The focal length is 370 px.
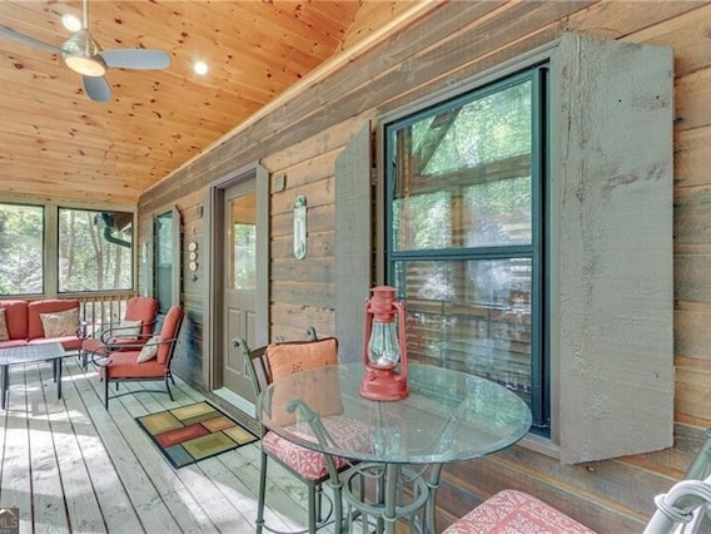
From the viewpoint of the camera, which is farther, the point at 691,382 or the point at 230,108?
the point at 230,108

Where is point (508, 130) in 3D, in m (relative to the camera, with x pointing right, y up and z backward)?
(0.61, 0.55, -1.52)

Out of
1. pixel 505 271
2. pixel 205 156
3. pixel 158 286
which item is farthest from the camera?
pixel 158 286

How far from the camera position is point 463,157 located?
1.68 m

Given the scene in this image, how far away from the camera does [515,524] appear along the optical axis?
111 cm

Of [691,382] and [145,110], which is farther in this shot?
[145,110]

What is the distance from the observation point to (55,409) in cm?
335

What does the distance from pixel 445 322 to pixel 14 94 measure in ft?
13.3

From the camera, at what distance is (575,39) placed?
1.22m

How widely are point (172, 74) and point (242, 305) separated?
2082 mm

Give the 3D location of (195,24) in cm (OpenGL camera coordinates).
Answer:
(-112, 170, -256)

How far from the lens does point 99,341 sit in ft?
14.1

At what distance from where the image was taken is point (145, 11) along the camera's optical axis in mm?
2450

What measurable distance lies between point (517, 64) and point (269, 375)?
166 centimetres

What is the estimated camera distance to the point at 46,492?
2095 millimetres

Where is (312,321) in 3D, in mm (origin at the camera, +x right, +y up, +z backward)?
(-300, -372, -2525)

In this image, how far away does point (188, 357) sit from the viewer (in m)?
4.32

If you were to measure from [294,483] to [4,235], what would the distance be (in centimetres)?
540

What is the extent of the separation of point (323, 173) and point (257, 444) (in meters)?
2.06

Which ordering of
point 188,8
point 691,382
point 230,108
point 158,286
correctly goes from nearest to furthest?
point 691,382 < point 188,8 < point 230,108 < point 158,286

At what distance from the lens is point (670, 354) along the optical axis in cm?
112

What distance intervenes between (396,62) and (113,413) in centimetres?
368

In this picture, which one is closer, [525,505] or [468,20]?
[525,505]
